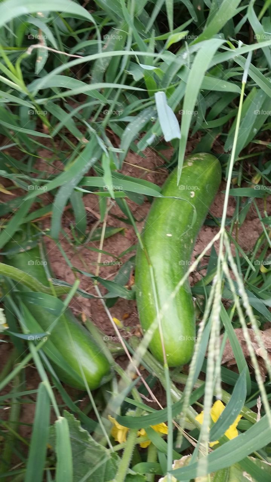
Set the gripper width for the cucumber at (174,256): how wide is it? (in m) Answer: 0.054
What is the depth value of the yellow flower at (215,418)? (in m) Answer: 0.442
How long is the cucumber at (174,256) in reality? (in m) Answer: 0.208
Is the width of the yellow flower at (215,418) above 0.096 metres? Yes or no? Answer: No
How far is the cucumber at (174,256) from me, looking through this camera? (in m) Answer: 0.492
